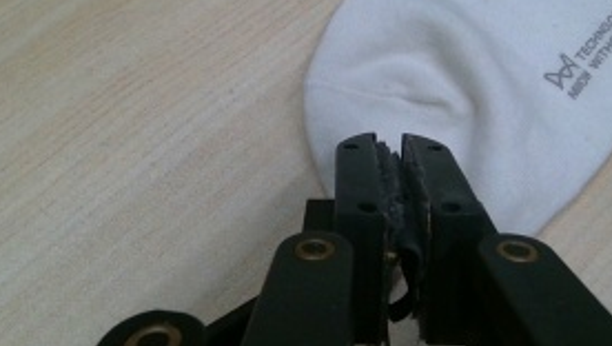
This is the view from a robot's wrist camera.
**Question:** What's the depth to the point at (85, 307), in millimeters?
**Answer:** about 109 millimeters

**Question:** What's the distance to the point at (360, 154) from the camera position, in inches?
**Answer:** about 3.5 inches

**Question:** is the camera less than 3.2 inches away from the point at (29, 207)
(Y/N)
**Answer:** N

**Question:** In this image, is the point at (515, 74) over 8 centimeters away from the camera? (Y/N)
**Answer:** Y

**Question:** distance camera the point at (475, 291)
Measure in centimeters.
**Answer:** about 6.8 centimeters

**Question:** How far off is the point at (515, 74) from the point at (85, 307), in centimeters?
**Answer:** about 11.9 centimeters

